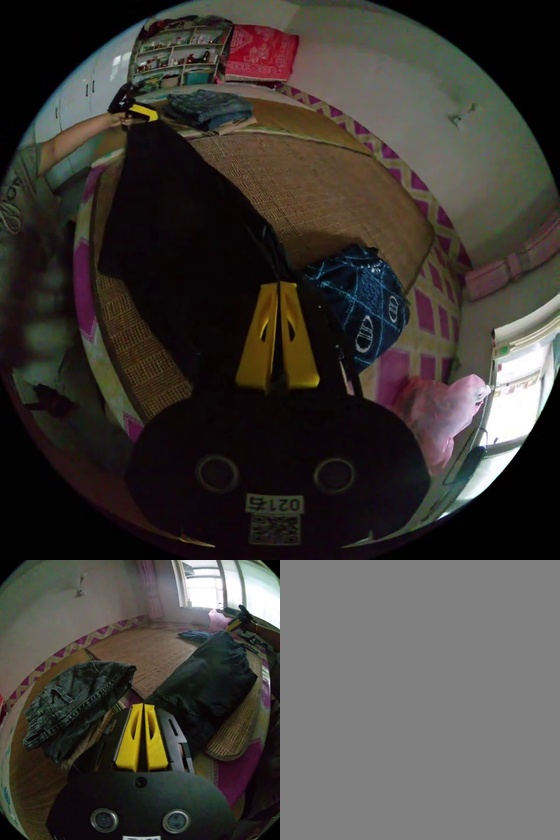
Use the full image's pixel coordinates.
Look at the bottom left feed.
Query: The spot at <153, 627> is how far from the camera?
Result: 161.6 centimeters from the camera.
Query: Now find how far the woven mat near <157, 650> is from the spot at <78, 659>.
Result: They're about 102.7 centimeters apart.
Query: From where this photo was taken, how far away is the spot at <74, 675>?
Result: About 44.4 centimeters from the camera.
Query: How far is it from the spot at <191, 642> over to the spot at <74, 675>?
Result: Estimated: 101.9 centimeters.
Query: Verify: the spot at <124, 630> has smaller depth from the camera than the spot at <191, 642>.
Result: no
Query: Report the depth value at the woven mat near <157, 650>.
Result: Roughly 83.2 centimeters.
